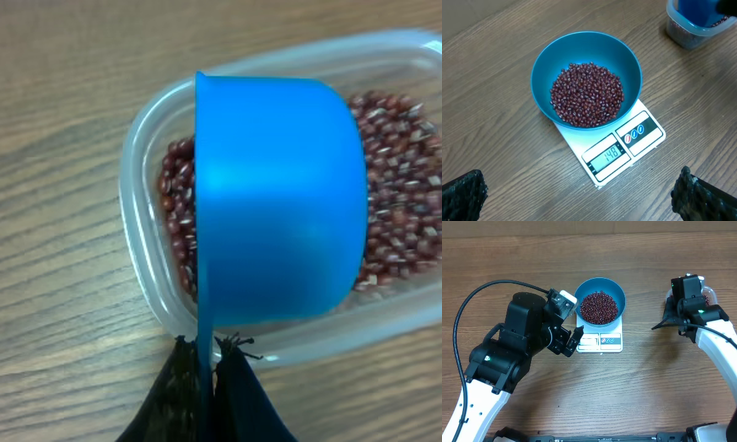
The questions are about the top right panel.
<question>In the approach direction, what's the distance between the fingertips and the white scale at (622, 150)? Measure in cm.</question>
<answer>20.7 cm</answer>
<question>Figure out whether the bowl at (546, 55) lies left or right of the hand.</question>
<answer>left</answer>
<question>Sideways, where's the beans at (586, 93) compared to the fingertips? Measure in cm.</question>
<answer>0.7 cm to the right</answer>
